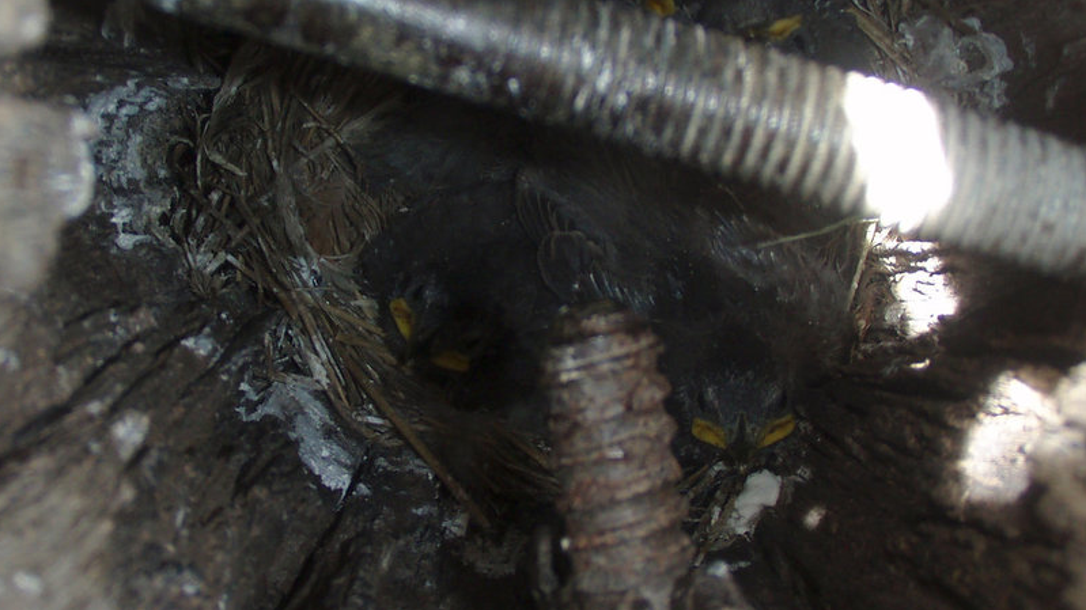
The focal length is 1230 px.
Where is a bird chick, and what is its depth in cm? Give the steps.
Position in the image: (696, 287)
Opposite edges: (536, 160), (818, 374)
Span in the image = √((818 - 536)² + (374 - 160)²) = 354 px
Physical span ≈ 4.8 cm
Depth = focal length × physical span / span in the image = 1230 × 4.8 / 354 = 16.7 cm
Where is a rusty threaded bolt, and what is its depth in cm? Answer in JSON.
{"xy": [570, 59], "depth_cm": 12.0}
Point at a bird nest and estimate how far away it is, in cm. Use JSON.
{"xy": [518, 205], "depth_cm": 17.2}
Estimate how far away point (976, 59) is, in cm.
14.6
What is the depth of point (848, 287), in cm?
15.8
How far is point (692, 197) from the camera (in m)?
0.168
